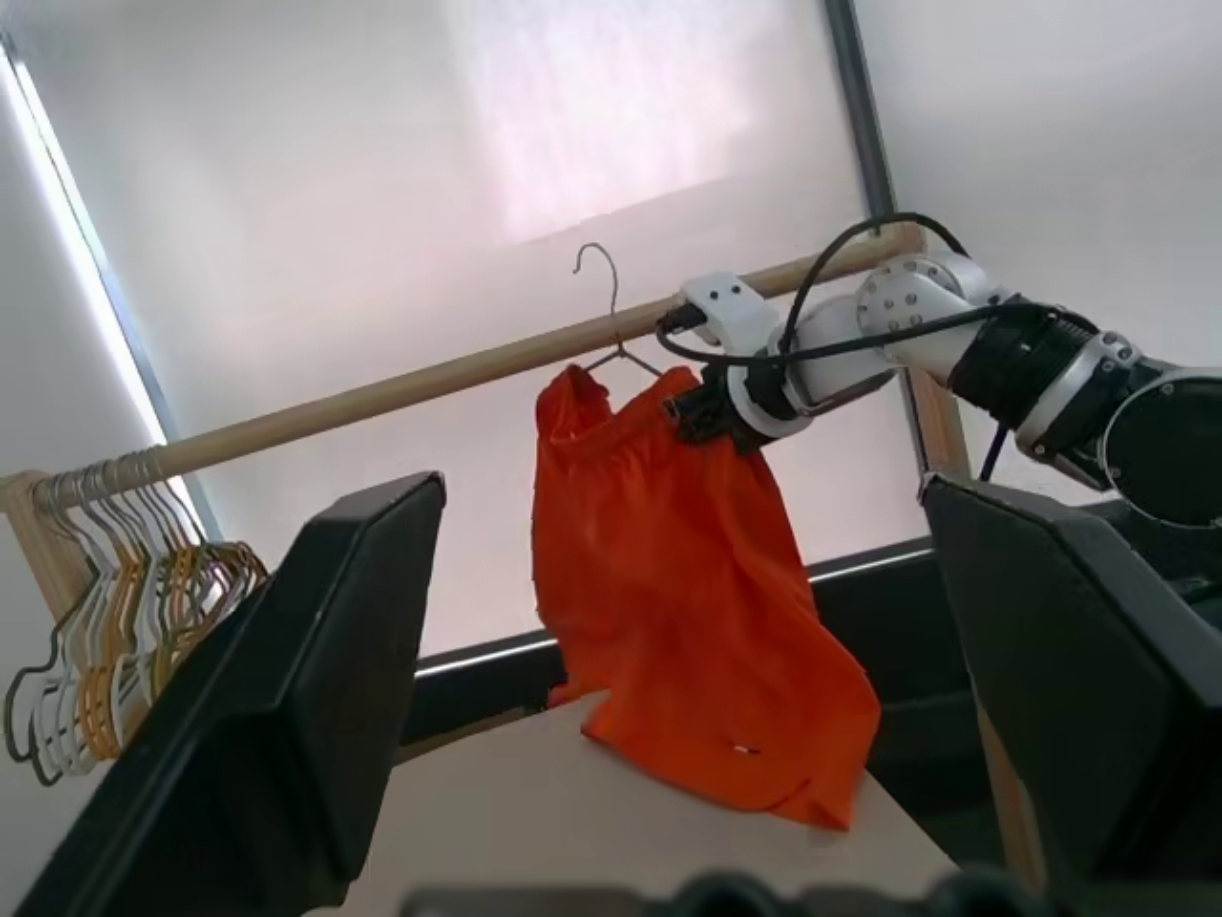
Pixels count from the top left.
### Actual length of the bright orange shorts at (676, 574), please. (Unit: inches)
Somewhere around 15.0 in.

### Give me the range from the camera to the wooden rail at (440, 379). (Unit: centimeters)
Around 63.4 cm.

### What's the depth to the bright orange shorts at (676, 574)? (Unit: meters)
That's 0.576 m.

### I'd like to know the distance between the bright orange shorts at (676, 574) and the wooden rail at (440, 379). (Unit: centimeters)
approx 25.6 cm

